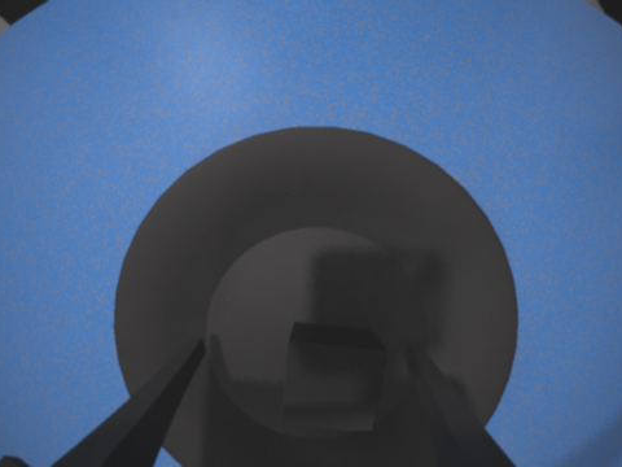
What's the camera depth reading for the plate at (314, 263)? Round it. 5 inches.
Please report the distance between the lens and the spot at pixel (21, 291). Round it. 5 inches.
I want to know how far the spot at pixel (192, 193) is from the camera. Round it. 5 inches.
